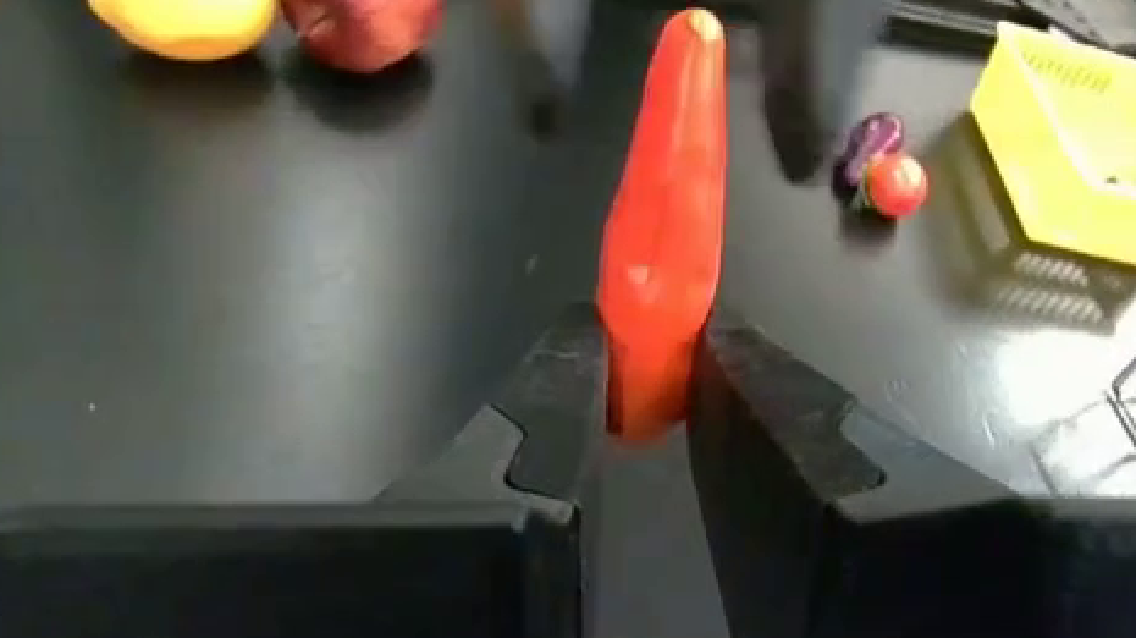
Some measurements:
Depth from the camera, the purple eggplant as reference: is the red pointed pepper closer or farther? closer
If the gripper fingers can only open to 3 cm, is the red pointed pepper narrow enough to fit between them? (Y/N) Y
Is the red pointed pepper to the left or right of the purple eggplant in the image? left
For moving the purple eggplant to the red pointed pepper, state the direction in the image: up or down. down
